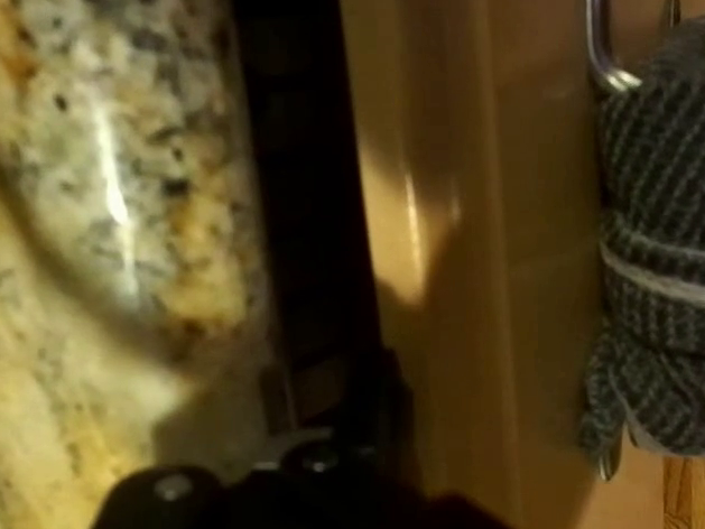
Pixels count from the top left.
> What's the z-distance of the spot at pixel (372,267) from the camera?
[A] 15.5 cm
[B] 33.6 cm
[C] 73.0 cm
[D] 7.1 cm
[A]
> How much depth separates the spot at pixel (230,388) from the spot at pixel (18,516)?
2.0 cm
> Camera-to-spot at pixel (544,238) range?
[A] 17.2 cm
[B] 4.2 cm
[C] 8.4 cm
[A]
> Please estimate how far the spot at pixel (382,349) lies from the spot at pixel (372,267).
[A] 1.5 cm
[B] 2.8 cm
[A]
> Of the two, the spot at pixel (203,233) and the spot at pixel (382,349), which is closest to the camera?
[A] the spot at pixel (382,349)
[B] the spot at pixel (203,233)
[B]
